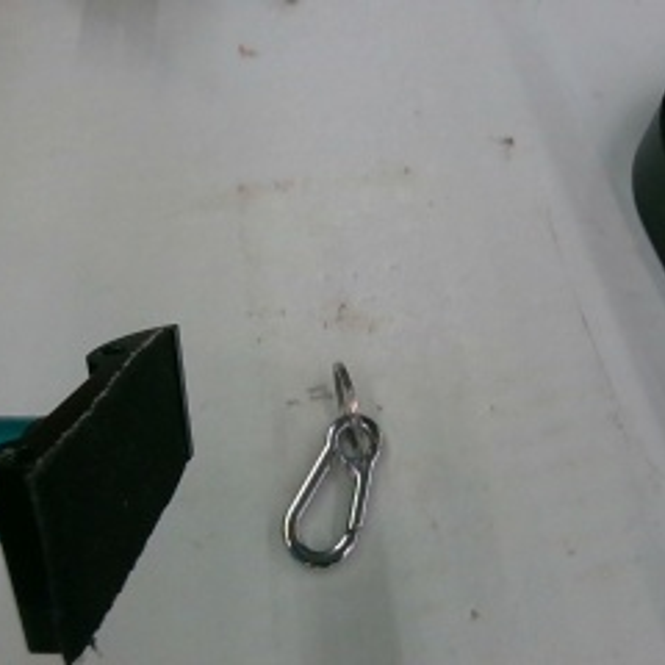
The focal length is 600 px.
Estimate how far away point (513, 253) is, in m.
0.24
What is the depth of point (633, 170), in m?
0.26
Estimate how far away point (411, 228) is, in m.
0.24
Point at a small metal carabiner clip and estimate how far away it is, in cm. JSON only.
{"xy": [353, 444], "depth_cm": 19.4}
